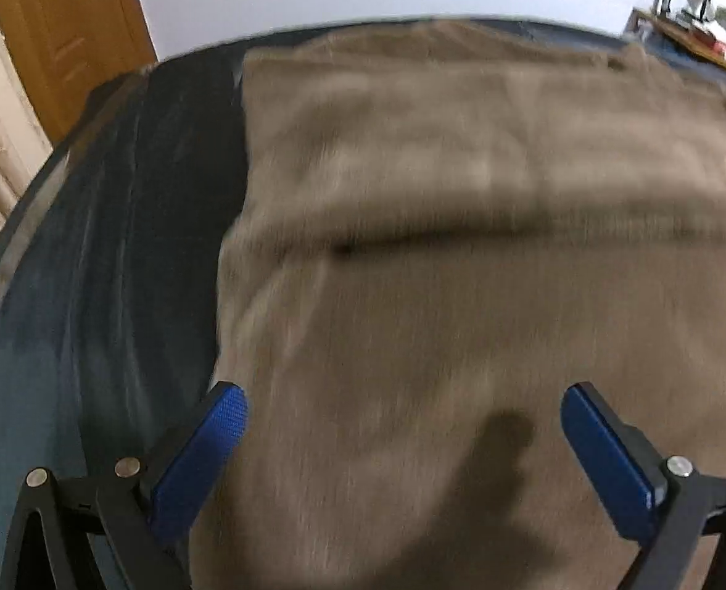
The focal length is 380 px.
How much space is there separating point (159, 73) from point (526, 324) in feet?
1.700

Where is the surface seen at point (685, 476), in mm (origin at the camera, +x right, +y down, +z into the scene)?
(69, 43, 53)

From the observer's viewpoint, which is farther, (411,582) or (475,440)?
(475,440)

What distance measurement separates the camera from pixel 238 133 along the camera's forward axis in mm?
267

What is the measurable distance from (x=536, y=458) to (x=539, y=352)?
0.044m

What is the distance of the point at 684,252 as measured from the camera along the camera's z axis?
15.5 centimetres

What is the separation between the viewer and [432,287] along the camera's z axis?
6.36 inches

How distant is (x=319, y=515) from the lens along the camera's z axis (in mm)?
114

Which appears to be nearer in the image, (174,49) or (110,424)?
(110,424)

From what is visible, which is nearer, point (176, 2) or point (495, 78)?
point (495, 78)

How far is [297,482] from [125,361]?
0.117 m

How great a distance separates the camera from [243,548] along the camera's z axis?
10.9 cm

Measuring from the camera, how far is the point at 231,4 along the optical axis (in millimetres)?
1215

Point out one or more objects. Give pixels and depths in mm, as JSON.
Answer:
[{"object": "brown fleece garment", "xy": [504, 287], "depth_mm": 158}]

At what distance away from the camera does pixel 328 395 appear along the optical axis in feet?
0.457

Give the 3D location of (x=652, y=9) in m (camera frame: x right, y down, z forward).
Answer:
(1.364, -1.379, 1.012)

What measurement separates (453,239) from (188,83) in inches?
14.36

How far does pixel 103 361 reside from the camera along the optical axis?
0.561 ft
